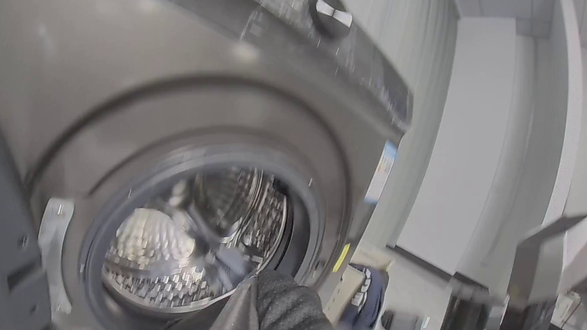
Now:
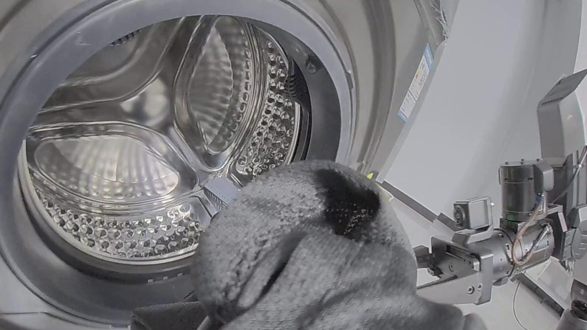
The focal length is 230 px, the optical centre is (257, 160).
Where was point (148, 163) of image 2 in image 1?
[169, 232]
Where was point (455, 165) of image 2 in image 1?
[463, 225]
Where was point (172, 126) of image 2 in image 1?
[192, 204]
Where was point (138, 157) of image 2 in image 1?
[161, 226]
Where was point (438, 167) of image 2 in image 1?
[447, 228]
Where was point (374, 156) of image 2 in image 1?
[347, 232]
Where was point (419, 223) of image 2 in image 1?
[431, 286]
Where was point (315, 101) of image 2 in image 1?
[293, 197]
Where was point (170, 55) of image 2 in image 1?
hidden
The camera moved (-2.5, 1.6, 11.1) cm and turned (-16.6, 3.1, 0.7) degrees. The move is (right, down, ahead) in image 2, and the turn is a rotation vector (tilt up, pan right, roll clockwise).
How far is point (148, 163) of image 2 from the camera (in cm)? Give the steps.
Same point in image 1: (169, 232)
Lens distortion: too large to triangulate
Depth ≈ 43.3 cm
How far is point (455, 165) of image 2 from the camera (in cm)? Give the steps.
Same point in image 1: (463, 225)
Lens distortion: too large to triangulate
Depth ≈ 180.2 cm
